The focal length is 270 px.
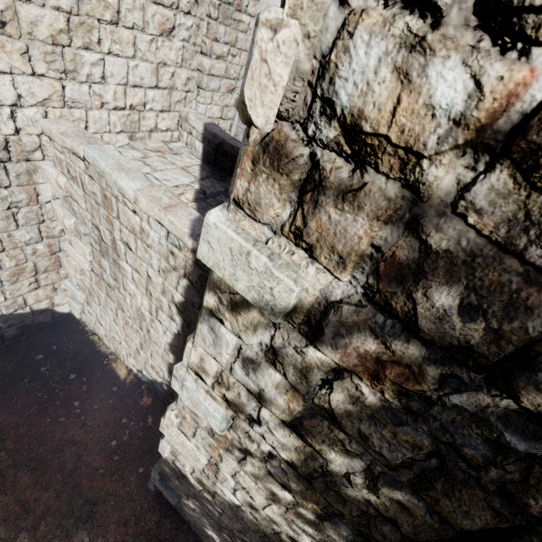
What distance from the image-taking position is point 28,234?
588cm

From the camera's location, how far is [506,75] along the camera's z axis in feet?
2.15

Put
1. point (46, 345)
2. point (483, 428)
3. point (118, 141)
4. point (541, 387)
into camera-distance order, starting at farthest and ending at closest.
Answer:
point (46, 345), point (118, 141), point (483, 428), point (541, 387)

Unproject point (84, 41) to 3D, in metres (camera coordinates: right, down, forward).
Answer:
(-3.21, -3.93, 4.65)

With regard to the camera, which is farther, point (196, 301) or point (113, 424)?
point (113, 424)

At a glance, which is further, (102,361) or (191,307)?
(102,361)

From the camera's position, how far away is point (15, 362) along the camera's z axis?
22.5 feet

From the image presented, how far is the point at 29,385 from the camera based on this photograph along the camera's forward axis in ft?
21.6

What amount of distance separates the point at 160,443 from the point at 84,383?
4597 mm

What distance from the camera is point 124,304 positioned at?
591 centimetres

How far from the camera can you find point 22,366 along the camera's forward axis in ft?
22.6

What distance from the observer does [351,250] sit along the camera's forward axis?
107 cm

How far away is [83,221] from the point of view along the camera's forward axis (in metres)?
5.30

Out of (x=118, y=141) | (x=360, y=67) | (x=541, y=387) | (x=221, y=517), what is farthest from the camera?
(x=118, y=141)

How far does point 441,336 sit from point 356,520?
1.72m

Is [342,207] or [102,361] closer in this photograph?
[342,207]

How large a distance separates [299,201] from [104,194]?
14.7ft

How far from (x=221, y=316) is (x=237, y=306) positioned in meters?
0.20

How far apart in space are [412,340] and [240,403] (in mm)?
1497

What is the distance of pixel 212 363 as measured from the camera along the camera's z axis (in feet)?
6.84

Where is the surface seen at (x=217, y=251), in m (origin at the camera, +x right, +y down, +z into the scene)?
(-0.28, -0.10, 1.40)

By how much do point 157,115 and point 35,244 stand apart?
4076mm

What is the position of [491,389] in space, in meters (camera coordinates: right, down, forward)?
(0.81, 0.43, 0.99)
